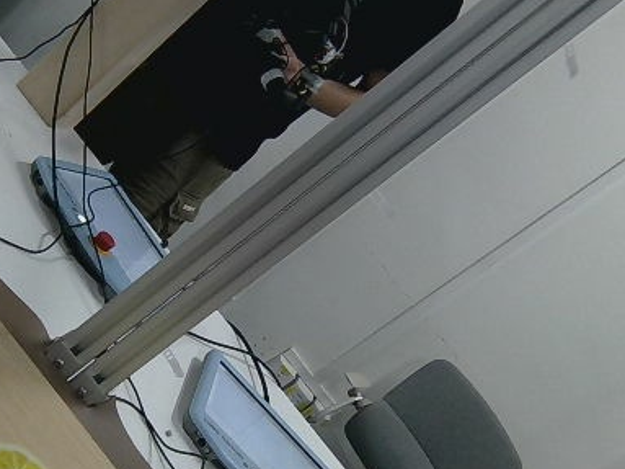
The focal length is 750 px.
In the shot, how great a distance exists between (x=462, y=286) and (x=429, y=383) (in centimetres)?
35.4

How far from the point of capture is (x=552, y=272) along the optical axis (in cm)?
250.3

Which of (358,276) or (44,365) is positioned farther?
(358,276)

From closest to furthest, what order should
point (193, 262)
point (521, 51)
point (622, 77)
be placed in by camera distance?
point (521, 51)
point (193, 262)
point (622, 77)

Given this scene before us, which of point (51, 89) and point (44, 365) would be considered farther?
point (51, 89)

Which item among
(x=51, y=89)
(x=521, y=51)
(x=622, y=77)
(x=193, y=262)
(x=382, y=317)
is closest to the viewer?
(x=521, y=51)

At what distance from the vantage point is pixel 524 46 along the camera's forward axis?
0.566 m

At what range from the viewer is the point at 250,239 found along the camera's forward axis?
607mm

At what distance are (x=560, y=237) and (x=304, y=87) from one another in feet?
4.570

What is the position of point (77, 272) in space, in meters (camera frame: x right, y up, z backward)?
(-0.324, -0.051, -1.017)

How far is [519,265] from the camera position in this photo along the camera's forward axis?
2513mm

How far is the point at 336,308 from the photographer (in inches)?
102.71

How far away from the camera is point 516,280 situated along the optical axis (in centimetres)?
252.1

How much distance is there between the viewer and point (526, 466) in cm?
262.8

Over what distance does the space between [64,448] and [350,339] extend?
82.62 inches

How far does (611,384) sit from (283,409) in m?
1.633

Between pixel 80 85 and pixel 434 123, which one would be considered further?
pixel 80 85

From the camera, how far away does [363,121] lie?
0.586m

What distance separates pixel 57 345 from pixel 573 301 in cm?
215.6

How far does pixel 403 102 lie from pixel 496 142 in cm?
195.1

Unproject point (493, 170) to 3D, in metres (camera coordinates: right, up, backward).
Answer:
(0.566, 0.197, -2.472)

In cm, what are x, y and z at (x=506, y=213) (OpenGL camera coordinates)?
(61.4, 6.4, -248.9)

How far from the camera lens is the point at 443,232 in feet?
8.279
